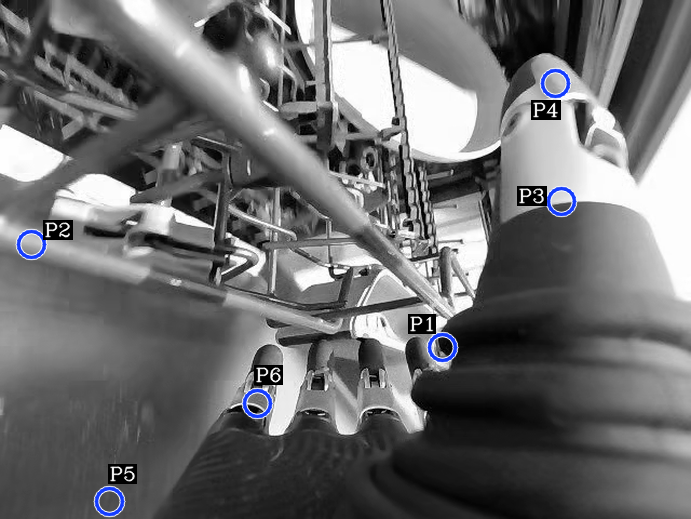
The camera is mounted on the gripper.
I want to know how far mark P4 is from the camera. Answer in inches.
4.4 in.
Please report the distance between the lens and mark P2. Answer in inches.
3.6 in.
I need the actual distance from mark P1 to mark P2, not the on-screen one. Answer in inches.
4.3 in.
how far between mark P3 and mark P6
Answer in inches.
4.2 in.
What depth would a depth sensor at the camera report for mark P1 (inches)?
2.5 in.
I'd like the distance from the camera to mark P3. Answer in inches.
3.1 in.
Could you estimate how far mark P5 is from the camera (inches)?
4.3 in.
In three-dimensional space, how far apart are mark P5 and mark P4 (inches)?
7.9 in.
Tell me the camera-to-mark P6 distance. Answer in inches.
4.3 in.
